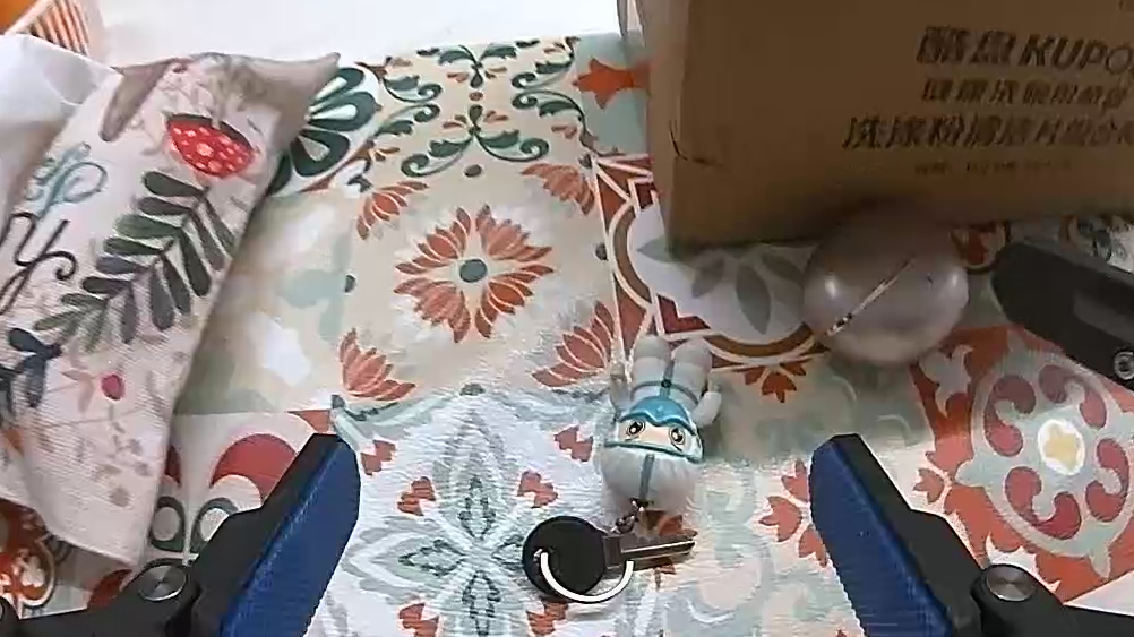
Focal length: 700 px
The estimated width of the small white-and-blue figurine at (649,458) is 2 cm.
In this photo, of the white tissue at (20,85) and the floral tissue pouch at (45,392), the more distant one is the white tissue.
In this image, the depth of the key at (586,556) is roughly 17 cm.
